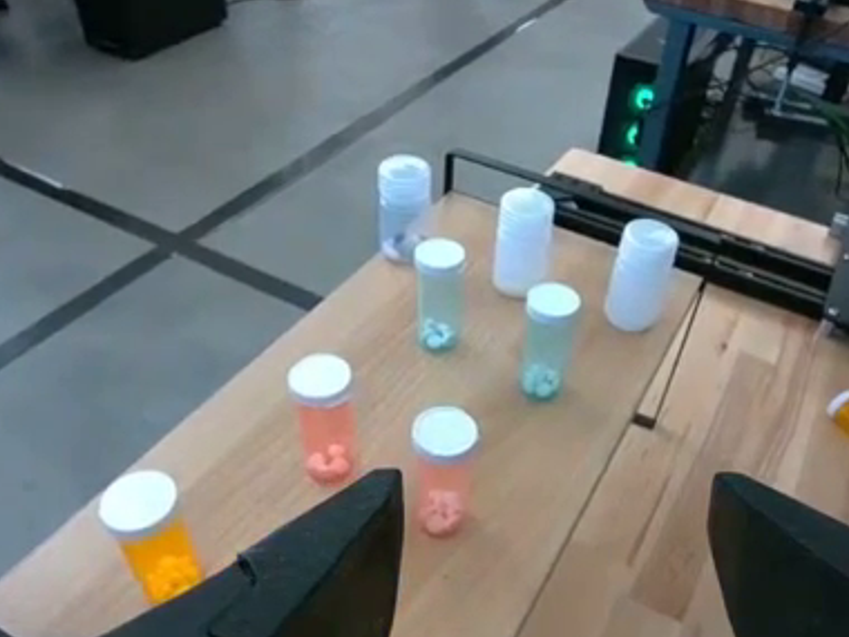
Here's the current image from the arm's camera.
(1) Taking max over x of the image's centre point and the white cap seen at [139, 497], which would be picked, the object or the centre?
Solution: The centre.
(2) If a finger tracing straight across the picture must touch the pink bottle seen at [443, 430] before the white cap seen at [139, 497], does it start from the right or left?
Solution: Right.
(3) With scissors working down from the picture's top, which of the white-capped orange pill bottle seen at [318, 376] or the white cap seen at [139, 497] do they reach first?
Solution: The white-capped orange pill bottle.
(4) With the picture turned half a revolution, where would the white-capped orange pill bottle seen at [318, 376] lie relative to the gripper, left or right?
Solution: Right.
